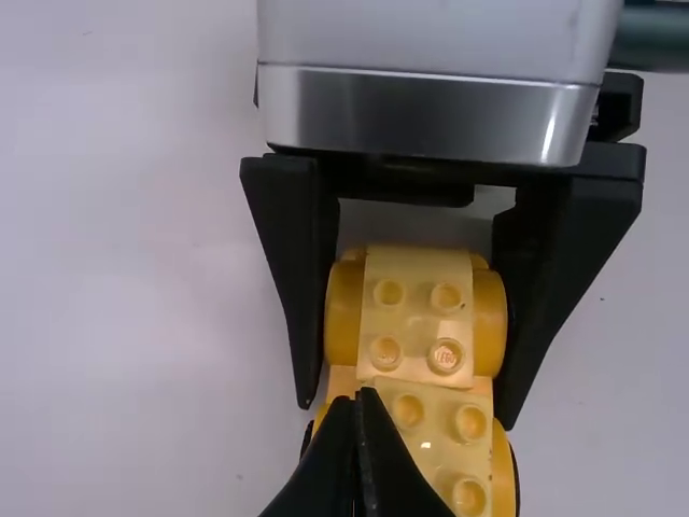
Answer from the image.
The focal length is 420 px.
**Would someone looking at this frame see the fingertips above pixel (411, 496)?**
yes

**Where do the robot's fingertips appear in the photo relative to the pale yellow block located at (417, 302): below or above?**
below

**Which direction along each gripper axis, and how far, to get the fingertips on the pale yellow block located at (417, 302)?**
1.8cm to the right, 1.0cm up, 3.3cm forward

